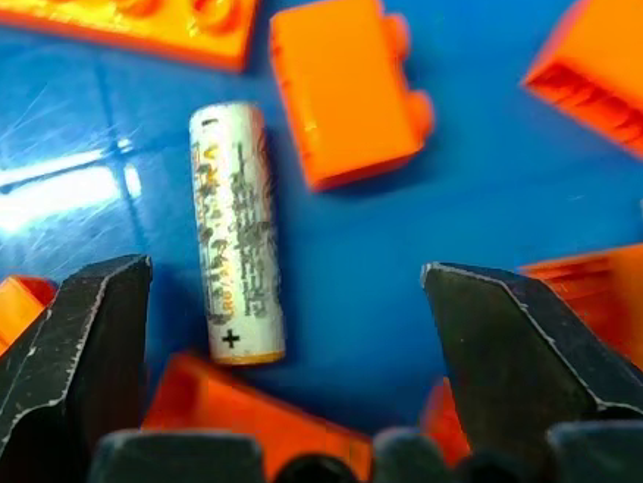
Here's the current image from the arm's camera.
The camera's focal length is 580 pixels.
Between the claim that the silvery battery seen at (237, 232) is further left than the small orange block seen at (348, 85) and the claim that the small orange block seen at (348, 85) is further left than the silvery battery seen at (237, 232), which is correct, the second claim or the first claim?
The first claim.

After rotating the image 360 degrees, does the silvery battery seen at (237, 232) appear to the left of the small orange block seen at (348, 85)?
Yes.

